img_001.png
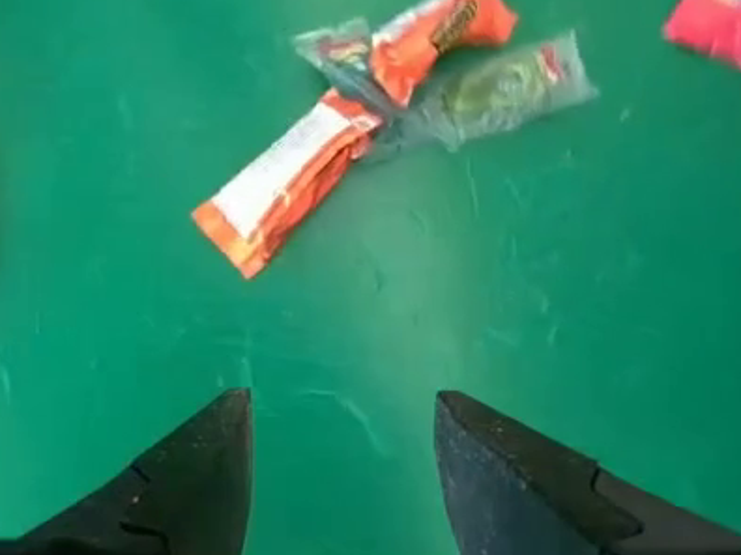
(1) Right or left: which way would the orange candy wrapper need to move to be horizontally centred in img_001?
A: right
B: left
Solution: A
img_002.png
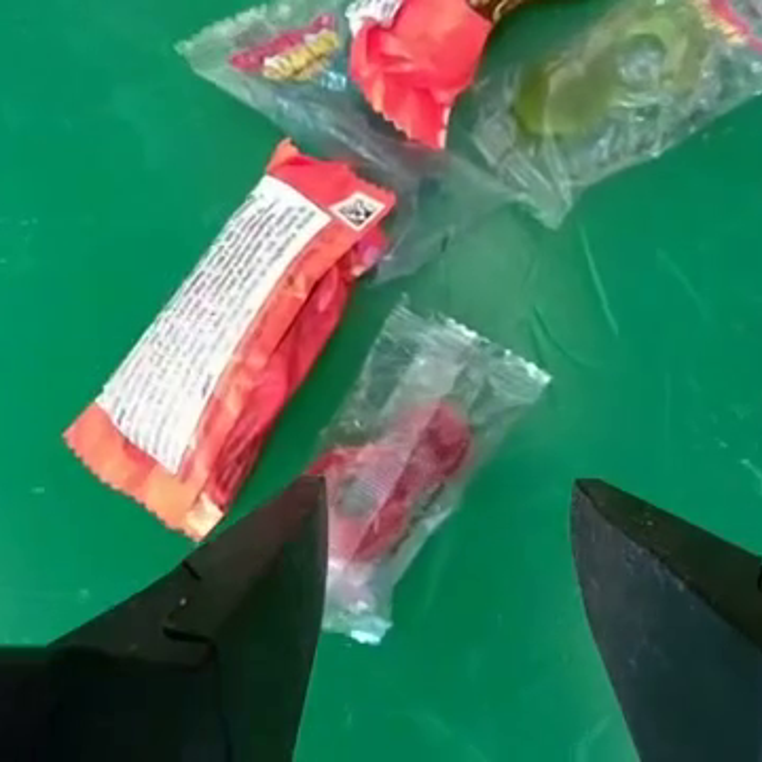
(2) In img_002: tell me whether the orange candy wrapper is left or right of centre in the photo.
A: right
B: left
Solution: B
